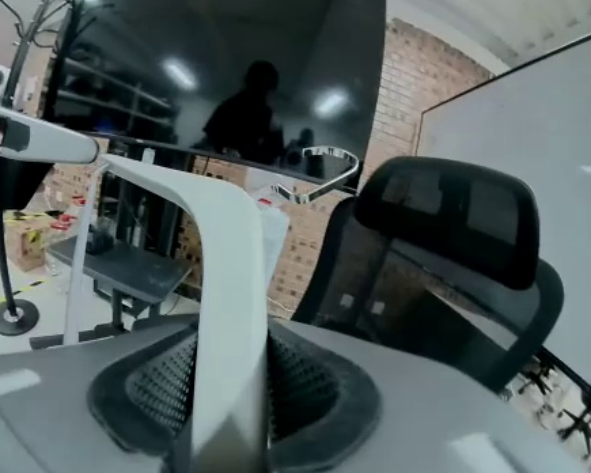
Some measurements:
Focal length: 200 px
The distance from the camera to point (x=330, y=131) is 18.2 inches.
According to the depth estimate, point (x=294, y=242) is 48.7 inches from the camera.
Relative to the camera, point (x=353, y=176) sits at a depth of 19.8 inches.
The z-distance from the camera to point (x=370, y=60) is 16.8 inches.
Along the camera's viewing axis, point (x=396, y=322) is 14.5 inches out.
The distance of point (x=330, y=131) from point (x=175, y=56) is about 18.2 inches.
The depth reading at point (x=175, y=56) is 14.5 inches.
